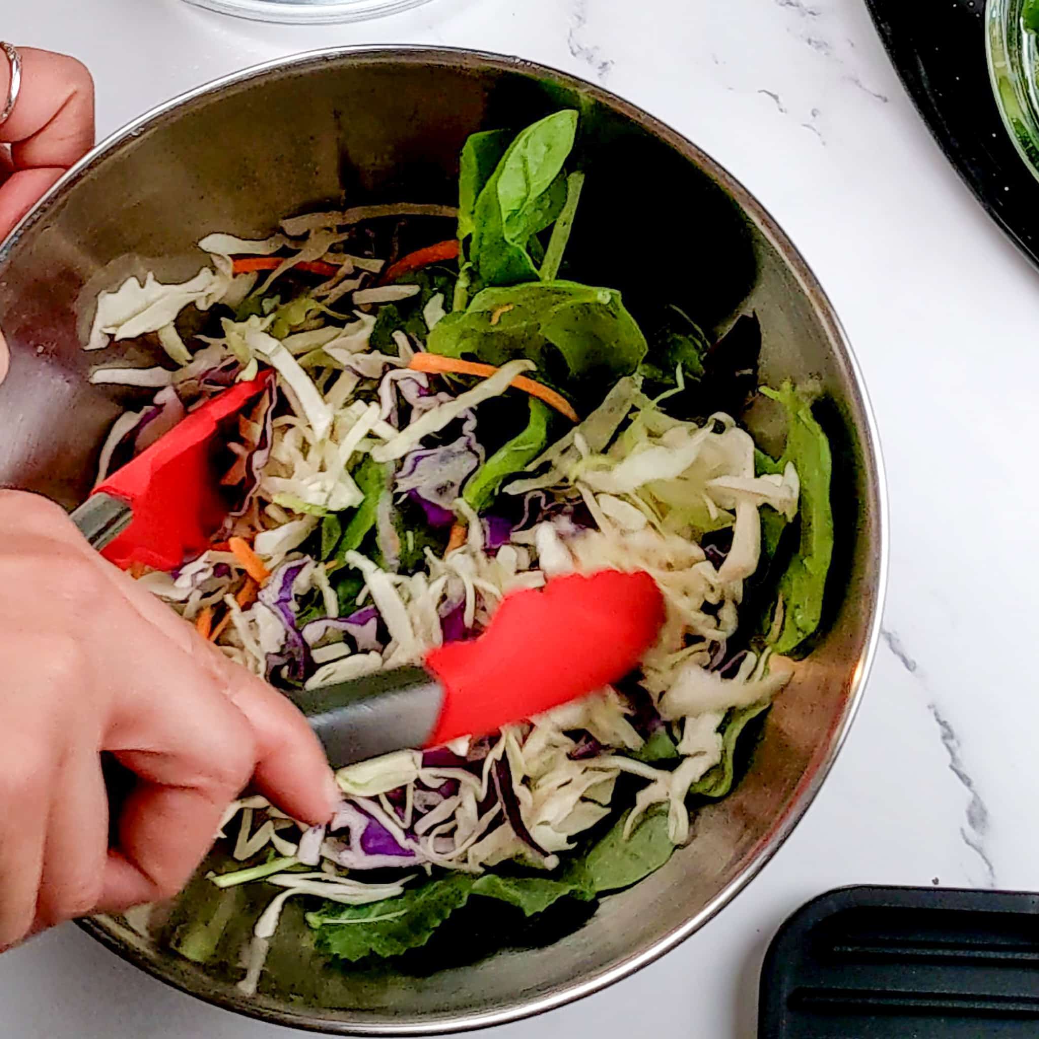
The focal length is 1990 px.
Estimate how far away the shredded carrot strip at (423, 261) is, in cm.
54.0
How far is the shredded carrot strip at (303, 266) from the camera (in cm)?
53.1
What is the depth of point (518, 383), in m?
0.524
